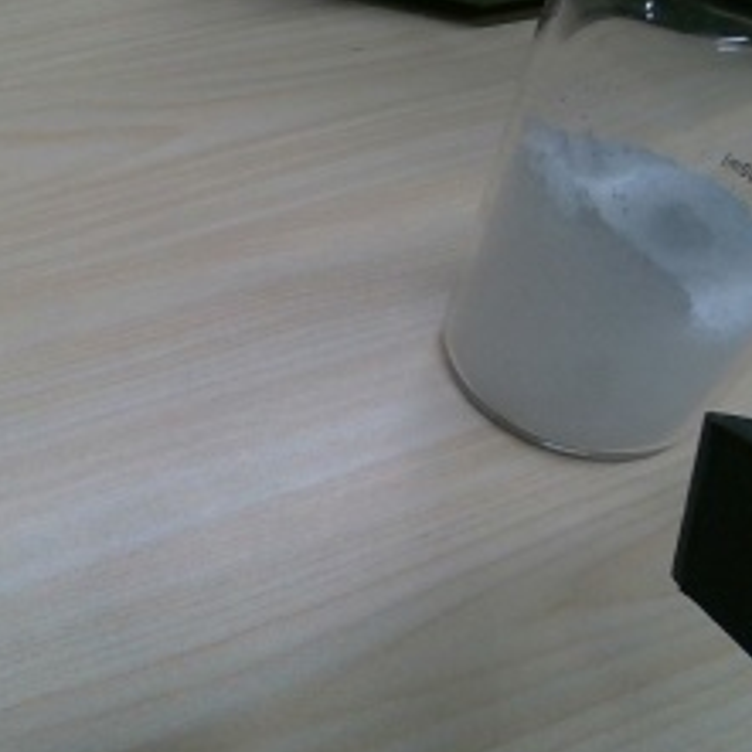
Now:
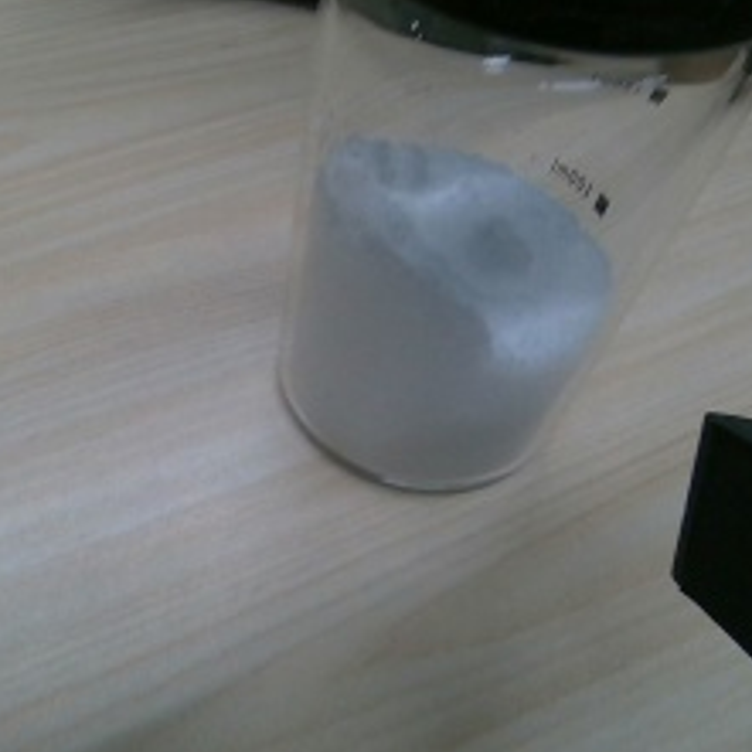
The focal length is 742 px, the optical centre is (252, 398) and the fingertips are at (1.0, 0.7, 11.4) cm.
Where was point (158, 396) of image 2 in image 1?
[326, 365]
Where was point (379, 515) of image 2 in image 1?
[543, 481]
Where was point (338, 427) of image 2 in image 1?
[509, 396]
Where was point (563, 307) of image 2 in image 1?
[745, 284]
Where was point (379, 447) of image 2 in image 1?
[552, 415]
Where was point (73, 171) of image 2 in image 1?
[226, 160]
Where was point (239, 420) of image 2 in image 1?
[408, 389]
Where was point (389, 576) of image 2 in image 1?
[544, 541]
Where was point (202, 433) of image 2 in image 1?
[370, 401]
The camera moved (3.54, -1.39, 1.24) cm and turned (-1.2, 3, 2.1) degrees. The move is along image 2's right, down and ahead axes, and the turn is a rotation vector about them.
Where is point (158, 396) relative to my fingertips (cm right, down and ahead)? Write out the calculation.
In image 1: (326, 365)
Lens distortion: small
Without the rotation = (326, 365) rotated by (1.2, -3, -2.1) degrees = (285, 348)
Disparity in x = 285 - 158 = 127 px
Pixels from centre = 285 - 252 = 33 px
Depth = (focal length * move right - pixels from centre * move ahead) / disparity = (742 * 3.54 - 33 * 1.24) / 127 = (2626.68 - 40.92) / 127 = 2585.76 / 127 = 20.4 cm
Right of the camera = (x - centre x) * depth / focal length = (158 - 252) * 20.4 / 742 = -2.6 cm
Down from the camera = (y - centre y) * depth / focal length = (396 - 398) * 20.4 / 742 = -0.1 cm
Offset = (right, down, depth) - fingertips = (-2.6, -0.1, 20.4) - (1.0, 0.7, 11.4) = (-3.6, -0.8, 9.0) cm
Between the fingers? no
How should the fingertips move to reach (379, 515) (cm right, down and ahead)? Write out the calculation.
In image 1: (543, 481)
Lens distortion: small
Without the rotation = (543, 481) rotated by (1.2, -3, -2.1) degrees = (501, 454)
Disparity in x = 501 - 379 = 122 px
Pixels from centre = 501 - 252 = 249 px
Depth = (focal length * move right - pixels from centre * move ahead) / disparity = (742 * 3.54 - 249 * 1.24) / 122 = (2626.68 - 308.76) / 122 = 2317.92 / 122 = 19.0 cm
Right of the camera = (x - centre x) * depth / focal length = (379 - 252) * 19.0 / 742 = 3.3 cm
Down from the camera = (y - centre y) * depth / focal length = (515 - 398) * 19.0 / 742 = 3.0 cm
Offset = (right, down, depth) - fingertips = (3.3, 3.0, 19.0) - (1.0, 0.7, 11.4) = (2.3, 2.3, 7.6) cm
Between the fingers? no
